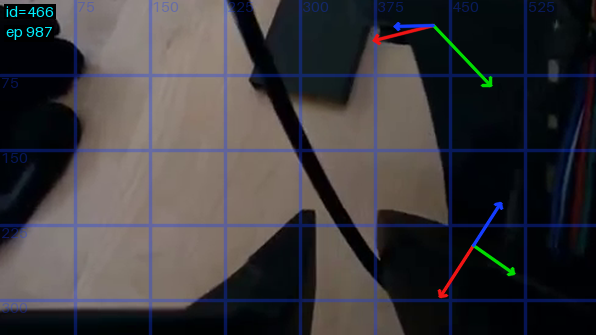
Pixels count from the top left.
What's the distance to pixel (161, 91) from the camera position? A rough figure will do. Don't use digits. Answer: nine inches
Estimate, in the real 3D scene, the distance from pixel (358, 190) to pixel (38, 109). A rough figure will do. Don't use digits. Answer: seven inches
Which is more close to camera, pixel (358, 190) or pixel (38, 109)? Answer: pixel (358, 190)
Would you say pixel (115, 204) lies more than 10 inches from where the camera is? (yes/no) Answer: no
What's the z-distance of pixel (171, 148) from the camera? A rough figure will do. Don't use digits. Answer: eight inches
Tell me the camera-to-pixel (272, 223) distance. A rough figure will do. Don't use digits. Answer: seven inches
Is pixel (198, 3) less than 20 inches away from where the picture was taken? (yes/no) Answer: yes
